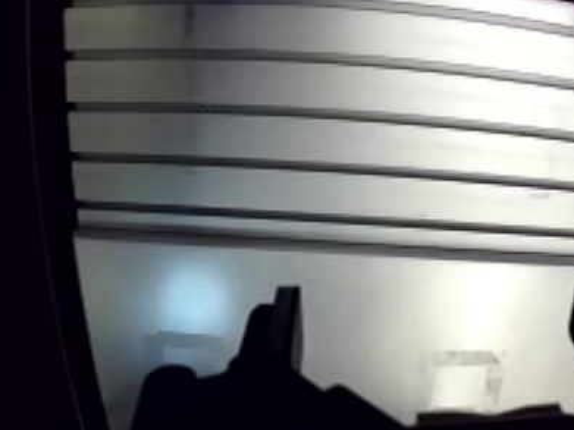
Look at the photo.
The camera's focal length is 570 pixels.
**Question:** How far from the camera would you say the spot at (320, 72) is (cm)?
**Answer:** about 48.2cm

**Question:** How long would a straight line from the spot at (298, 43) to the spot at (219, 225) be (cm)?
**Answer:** about 18.9cm

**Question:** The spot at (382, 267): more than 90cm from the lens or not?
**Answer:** nope

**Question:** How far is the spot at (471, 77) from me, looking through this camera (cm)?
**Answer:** about 47.2cm

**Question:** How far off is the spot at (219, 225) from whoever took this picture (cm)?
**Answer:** about 54.5cm

